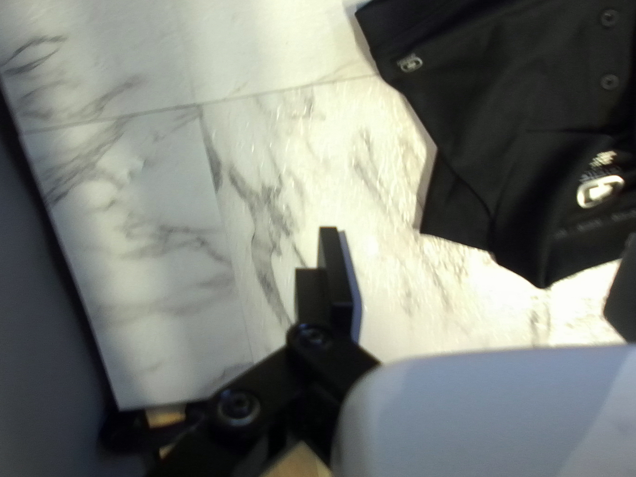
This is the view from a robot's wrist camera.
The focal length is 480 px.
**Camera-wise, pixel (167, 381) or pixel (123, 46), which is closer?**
pixel (123, 46)

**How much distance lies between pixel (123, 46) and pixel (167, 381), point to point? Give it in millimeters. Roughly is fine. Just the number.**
334

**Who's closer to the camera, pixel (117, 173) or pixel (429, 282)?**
pixel (117, 173)

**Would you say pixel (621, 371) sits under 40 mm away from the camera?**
no

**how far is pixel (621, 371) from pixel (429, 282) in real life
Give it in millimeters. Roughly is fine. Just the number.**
408

